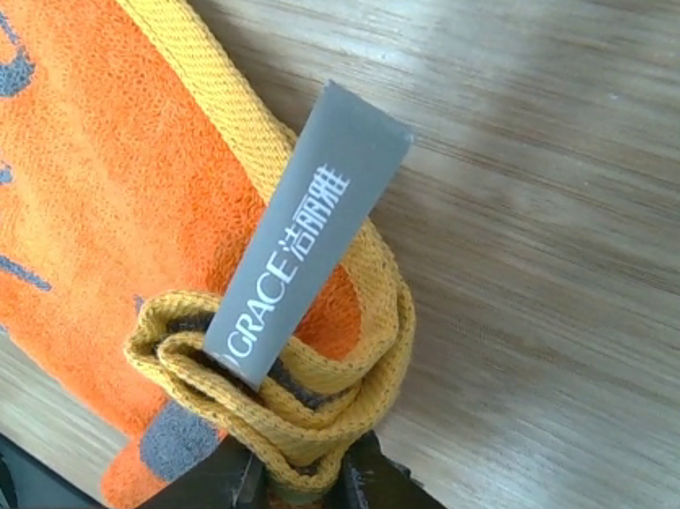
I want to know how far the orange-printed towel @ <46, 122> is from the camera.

Looks like 14.6 cm.

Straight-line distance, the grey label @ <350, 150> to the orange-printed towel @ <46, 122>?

Close to 9.2 cm.

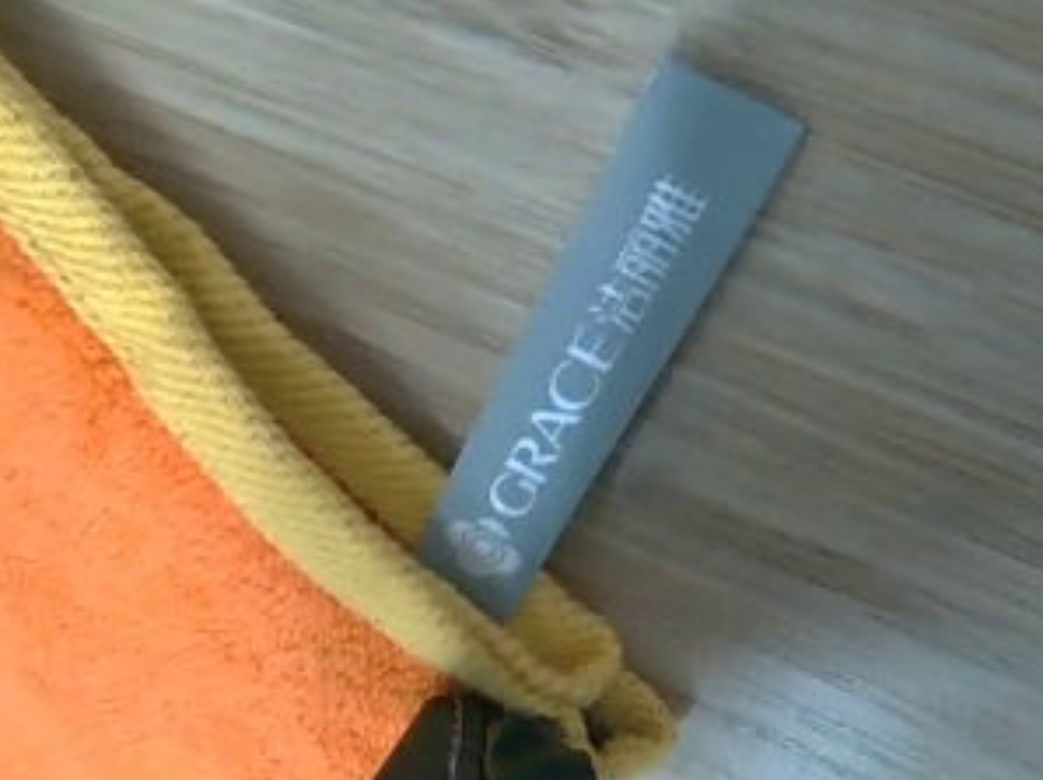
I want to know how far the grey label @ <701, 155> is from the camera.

Looks like 10.4 cm.

